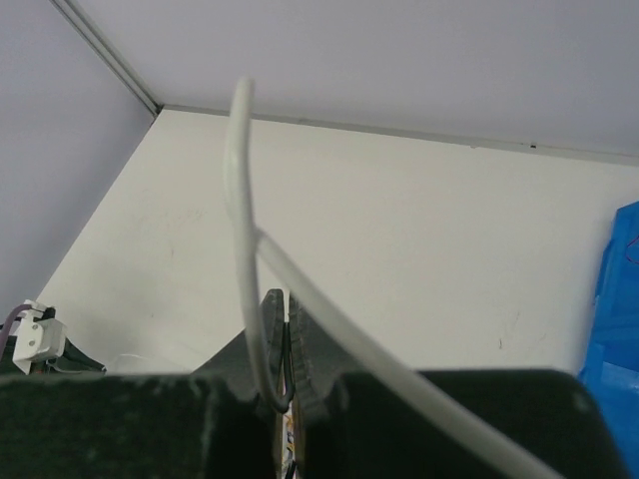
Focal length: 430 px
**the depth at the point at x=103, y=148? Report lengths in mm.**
around 914 millimeters

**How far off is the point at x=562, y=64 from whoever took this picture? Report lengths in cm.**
around 52.8 centimeters

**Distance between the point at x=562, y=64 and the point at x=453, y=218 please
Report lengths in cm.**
around 22.7 centimeters

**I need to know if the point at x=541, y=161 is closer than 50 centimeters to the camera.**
no

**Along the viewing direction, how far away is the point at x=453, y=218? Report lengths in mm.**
around 634 millimeters

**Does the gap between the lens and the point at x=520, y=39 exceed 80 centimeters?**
no

